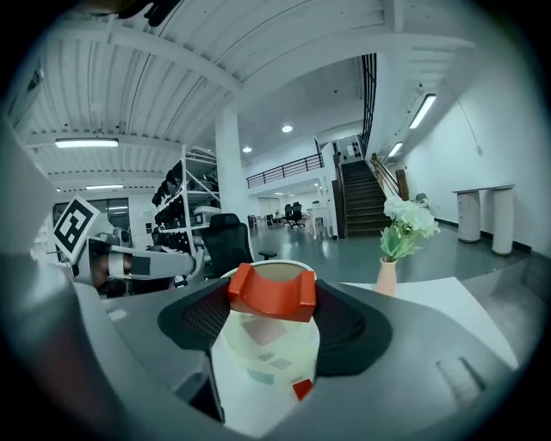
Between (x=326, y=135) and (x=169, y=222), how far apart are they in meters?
6.480

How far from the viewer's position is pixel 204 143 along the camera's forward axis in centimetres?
239.3

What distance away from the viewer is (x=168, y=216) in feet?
5.339

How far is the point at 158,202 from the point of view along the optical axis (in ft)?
6.773

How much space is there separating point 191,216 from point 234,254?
819mm

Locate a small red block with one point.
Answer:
(301, 390)

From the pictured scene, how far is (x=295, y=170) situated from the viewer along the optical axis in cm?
588.1

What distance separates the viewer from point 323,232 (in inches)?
133.24

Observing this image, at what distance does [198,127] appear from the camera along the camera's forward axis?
1.891 m

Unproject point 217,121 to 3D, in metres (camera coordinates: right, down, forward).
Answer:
(-0.810, -1.382, 1.548)

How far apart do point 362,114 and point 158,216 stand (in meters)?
6.928

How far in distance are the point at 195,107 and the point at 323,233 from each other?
3763mm

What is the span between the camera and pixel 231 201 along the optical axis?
4.966 feet

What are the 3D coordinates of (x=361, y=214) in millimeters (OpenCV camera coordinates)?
(2079, -40, 2748)

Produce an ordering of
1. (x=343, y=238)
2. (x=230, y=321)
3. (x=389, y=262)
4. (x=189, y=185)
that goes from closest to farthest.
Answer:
(x=230, y=321) → (x=389, y=262) → (x=189, y=185) → (x=343, y=238)

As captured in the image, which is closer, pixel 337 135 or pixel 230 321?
pixel 230 321

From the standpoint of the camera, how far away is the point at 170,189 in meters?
1.626

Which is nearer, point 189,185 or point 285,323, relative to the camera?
point 285,323
